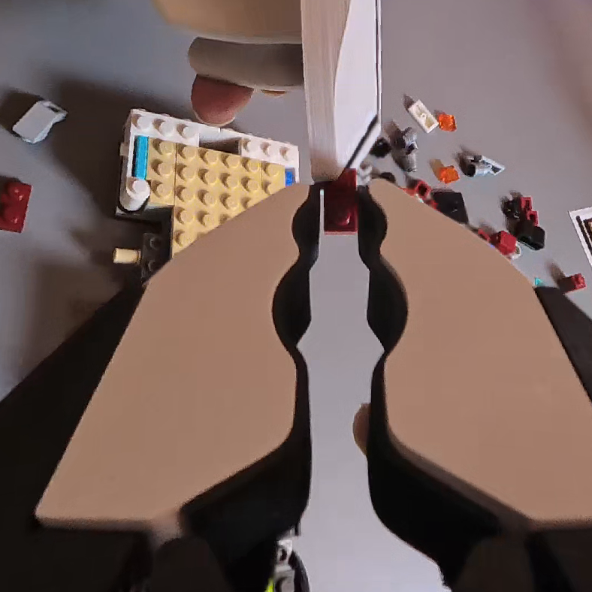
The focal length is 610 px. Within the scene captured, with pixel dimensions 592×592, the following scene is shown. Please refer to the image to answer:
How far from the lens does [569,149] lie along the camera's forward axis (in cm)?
35.0

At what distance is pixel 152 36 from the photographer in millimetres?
240

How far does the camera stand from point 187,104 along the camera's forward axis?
0.240m

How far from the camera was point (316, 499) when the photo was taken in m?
0.224
